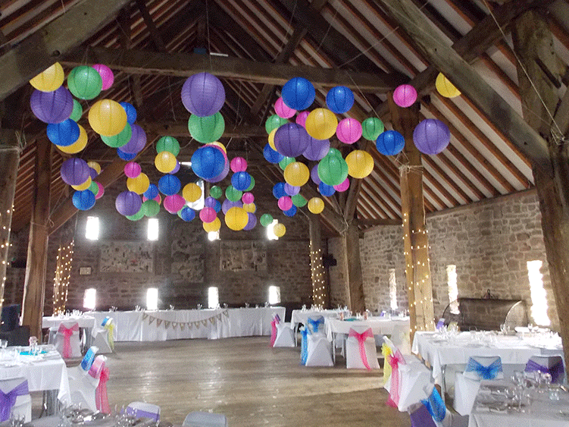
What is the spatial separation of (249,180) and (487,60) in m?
3.80

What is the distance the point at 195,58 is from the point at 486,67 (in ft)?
12.3

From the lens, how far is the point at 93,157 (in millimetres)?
8868

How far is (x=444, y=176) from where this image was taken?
7.77 metres

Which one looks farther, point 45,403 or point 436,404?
point 45,403

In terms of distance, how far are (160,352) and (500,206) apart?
6.92m

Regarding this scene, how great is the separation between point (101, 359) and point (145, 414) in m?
1.45

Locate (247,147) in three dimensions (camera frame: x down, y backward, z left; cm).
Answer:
(-195, -1194, 112)

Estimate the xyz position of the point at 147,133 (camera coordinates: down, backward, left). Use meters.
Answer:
(-1.69, -8.39, 2.91)

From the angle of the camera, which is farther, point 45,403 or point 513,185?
point 513,185

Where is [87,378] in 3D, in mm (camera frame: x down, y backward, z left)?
(1557, -3694, 1859)

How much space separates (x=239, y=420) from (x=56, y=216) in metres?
6.34

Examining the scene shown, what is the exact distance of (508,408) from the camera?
2.44 m

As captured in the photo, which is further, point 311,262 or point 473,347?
point 311,262

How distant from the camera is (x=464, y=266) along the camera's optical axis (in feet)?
26.6

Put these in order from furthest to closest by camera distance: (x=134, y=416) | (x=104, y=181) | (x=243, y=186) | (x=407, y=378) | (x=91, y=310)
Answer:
(x=91, y=310), (x=104, y=181), (x=243, y=186), (x=407, y=378), (x=134, y=416)

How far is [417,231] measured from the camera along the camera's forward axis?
586 centimetres

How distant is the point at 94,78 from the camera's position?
3.85 metres

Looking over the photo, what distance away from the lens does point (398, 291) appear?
1020cm

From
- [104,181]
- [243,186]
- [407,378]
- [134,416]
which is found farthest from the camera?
[104,181]

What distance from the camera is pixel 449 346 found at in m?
4.48

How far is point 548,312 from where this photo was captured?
6493mm

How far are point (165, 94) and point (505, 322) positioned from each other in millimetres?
8497
